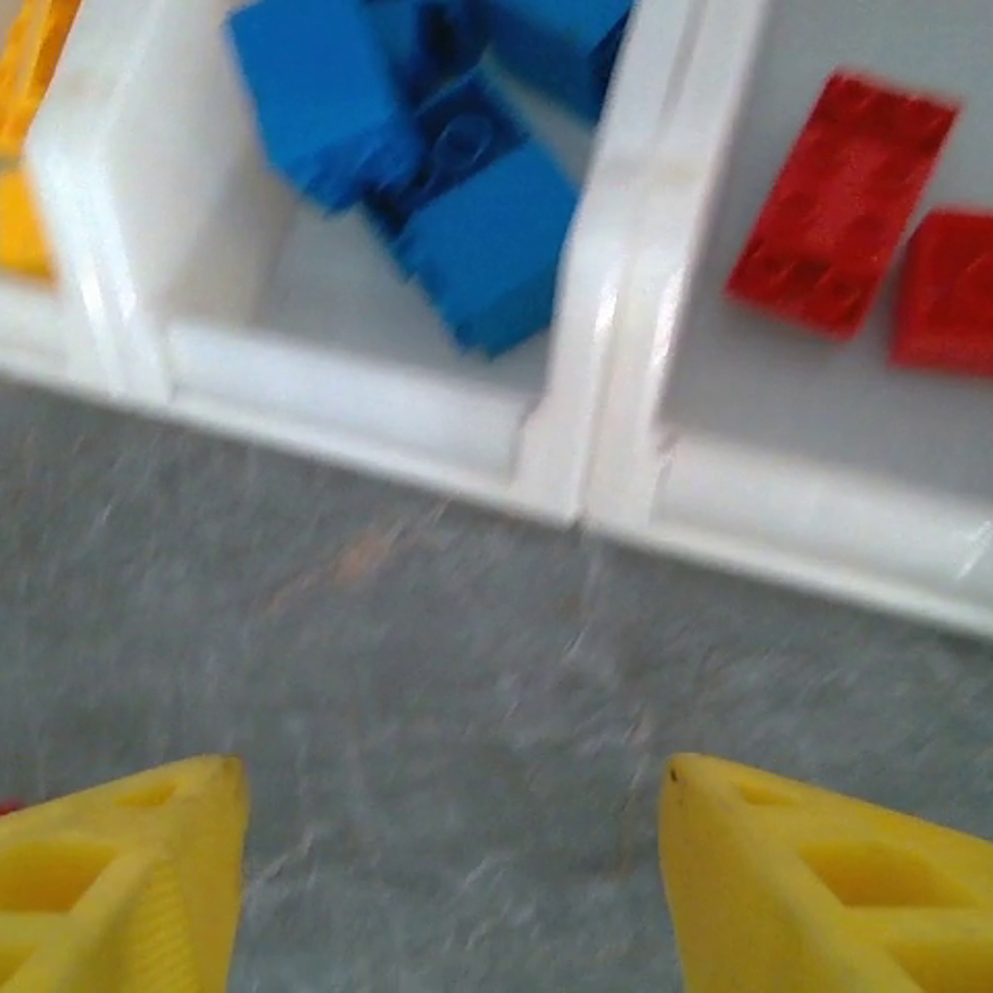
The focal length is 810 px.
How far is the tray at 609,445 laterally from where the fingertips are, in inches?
Right: 1.2 inches.
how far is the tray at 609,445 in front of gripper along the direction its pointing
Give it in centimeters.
8.2 centimeters.
